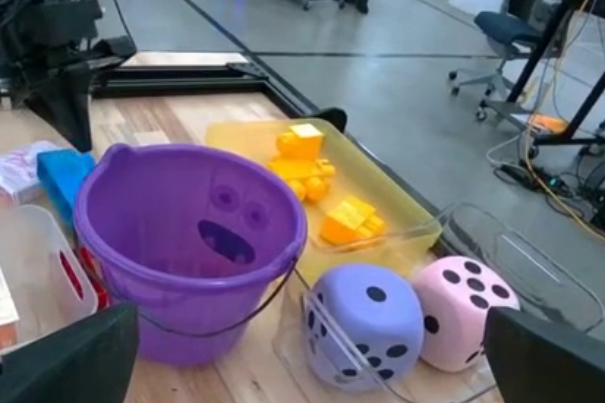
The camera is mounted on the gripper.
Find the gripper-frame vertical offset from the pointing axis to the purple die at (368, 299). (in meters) It's 0.122m down.
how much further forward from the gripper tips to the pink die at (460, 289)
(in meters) Looks like 0.284m.
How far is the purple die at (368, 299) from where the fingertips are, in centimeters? 28.5cm from the fingertips.
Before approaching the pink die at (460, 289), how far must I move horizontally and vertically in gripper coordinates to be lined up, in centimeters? Move 15.8cm right and 13.1cm down.
